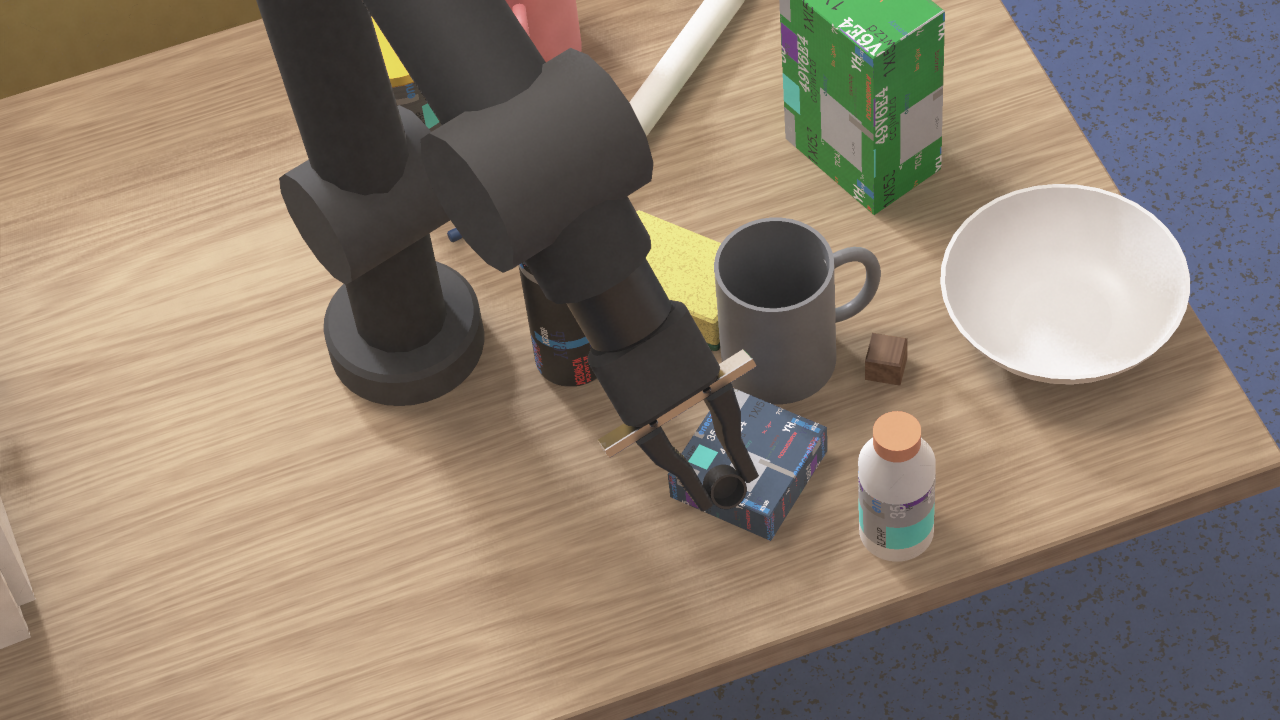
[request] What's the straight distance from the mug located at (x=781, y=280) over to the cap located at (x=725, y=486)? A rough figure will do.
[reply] 38 centimetres
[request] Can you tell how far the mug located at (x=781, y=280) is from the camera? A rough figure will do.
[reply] 188 centimetres
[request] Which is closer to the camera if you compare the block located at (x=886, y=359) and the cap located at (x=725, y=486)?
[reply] the cap
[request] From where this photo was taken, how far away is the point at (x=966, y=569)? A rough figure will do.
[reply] 178 centimetres
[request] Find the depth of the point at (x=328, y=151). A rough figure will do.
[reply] 172 centimetres
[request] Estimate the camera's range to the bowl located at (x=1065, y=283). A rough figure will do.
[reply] 191 centimetres
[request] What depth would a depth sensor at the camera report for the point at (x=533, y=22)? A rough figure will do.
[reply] 200 centimetres
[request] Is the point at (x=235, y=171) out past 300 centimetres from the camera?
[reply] no
